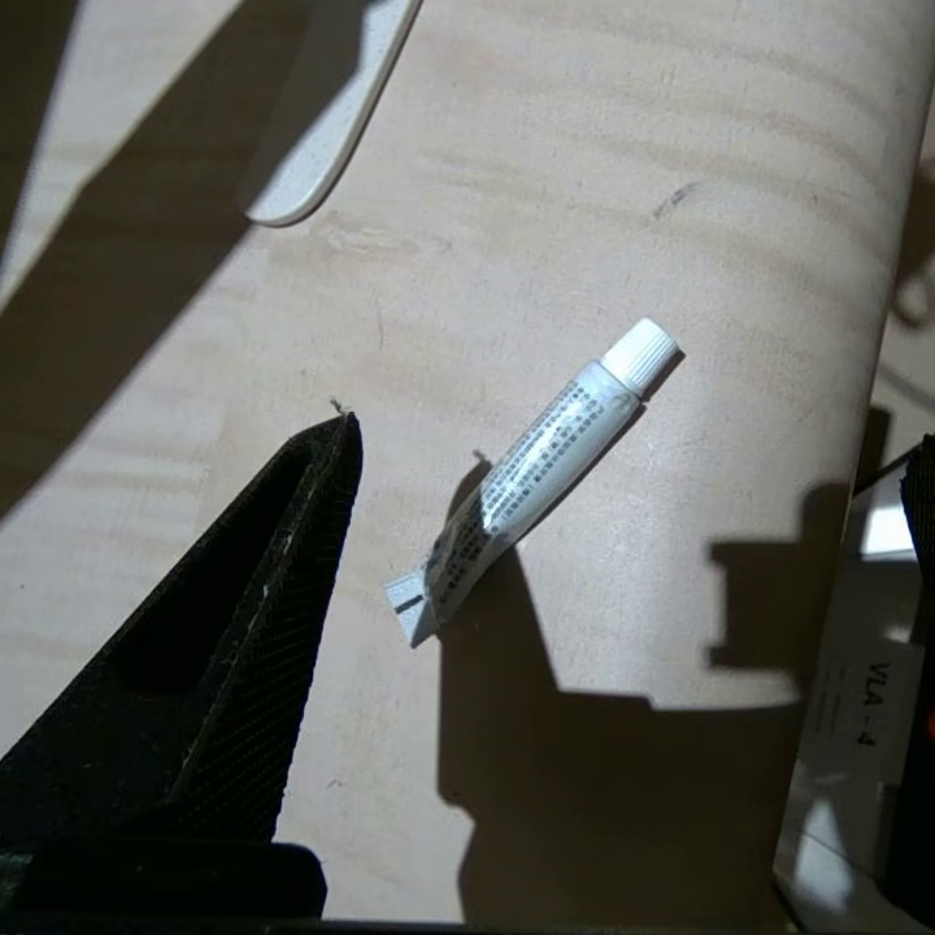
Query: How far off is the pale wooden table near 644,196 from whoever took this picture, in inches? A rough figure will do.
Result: Approx. 7 in.
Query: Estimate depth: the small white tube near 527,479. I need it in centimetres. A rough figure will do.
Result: Approx. 16 cm.
